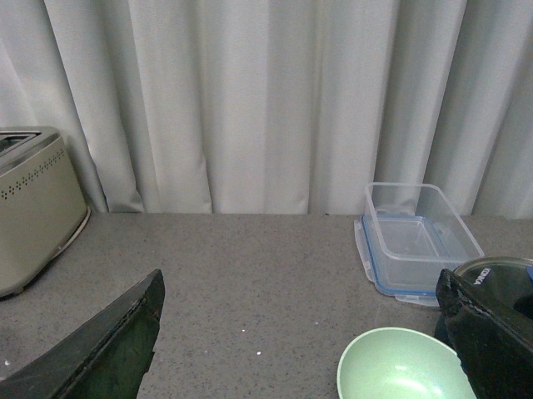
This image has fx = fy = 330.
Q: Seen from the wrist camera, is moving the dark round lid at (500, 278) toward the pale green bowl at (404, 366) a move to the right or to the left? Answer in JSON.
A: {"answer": "left"}
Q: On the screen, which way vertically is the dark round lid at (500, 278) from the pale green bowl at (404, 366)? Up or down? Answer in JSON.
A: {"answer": "up"}
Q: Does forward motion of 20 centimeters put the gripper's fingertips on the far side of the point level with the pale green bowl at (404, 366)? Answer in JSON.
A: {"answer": true}
